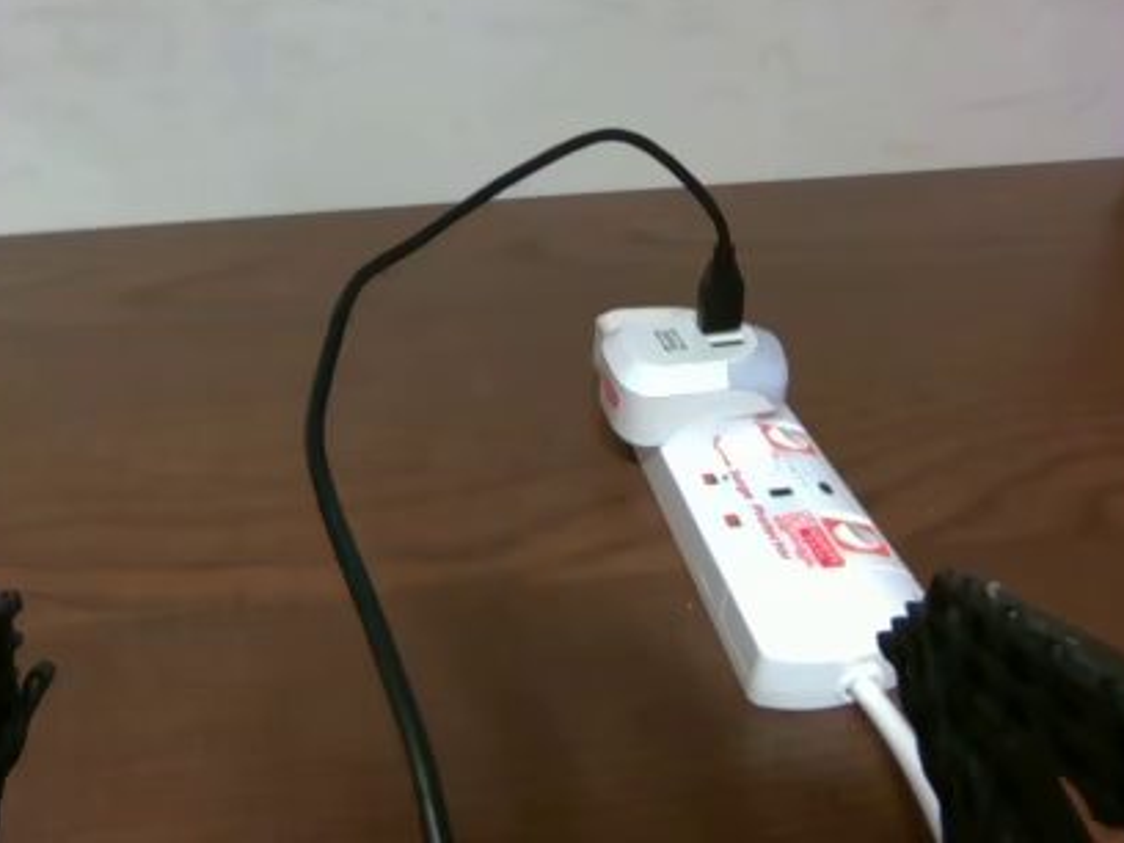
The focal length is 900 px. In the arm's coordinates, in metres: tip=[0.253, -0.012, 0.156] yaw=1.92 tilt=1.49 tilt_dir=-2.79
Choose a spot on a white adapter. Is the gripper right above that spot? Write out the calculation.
White adapter: at (670, 362)
Where the gripper would land: below the picture
Error right in the picture ~ 0.082 m
Error up in the picture ~ 0.234 m
Picture right, in the arm's axes = (cos(yaw), sin(yaw)) = (cos(1.92), sin(1.92)) = (-0.342, 0.940)
Picture up, in the arm's axes = (-sin(yaw), cos(yaw)) = (-0.940, -0.342)
Move = error right * picture right + error up * picture up = 0.082 * (-0.342, 0.940) + 0.234 * (-0.940, -0.342) = (-0.248, -0.003) m
New position = tip + move = (0.253, -0.012) + (-0.248, -0.003) = (0.005, -0.015) m
Distance to move = sqrt((-0.248)**2 + (-0.003)**2) = 0.248 m
Lined up (within 0.02 m)? 0.248 >= 0.02, so no
